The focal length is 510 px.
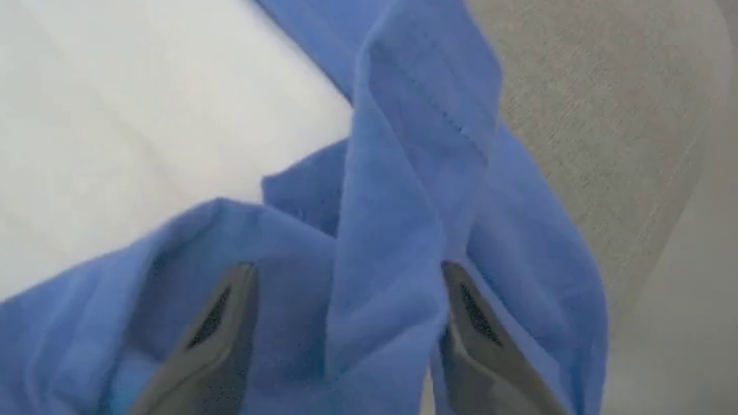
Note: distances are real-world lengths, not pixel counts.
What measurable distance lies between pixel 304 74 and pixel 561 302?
0.109 metres

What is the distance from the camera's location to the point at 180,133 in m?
0.143

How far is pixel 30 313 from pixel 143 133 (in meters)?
0.056

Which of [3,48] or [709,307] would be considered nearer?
[3,48]

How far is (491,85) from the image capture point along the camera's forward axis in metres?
0.144

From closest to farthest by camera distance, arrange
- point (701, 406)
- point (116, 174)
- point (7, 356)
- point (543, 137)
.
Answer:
point (7, 356) < point (116, 174) < point (543, 137) < point (701, 406)

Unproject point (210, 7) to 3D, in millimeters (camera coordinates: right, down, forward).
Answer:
(-53, -67, 167)

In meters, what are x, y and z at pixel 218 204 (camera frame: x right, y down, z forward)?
(-0.036, 0.000, 0.120)

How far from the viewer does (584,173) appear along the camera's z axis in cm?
20.4

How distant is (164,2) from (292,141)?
0.067 metres

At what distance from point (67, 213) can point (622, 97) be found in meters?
0.227

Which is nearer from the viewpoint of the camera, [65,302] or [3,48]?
[65,302]

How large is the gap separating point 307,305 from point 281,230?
0.062 feet

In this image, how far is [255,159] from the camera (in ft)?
0.474

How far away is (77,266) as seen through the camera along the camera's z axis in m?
0.112

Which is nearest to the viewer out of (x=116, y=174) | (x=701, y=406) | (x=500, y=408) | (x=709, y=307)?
(x=500, y=408)

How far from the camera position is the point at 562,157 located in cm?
20.2

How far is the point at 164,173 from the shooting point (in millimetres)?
135

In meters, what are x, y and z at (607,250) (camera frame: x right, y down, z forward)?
(0.090, 0.016, 0.193)

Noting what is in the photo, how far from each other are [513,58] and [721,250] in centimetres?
73.1

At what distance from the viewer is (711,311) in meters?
0.726

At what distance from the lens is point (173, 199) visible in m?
0.132

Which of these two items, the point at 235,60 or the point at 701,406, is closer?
the point at 235,60
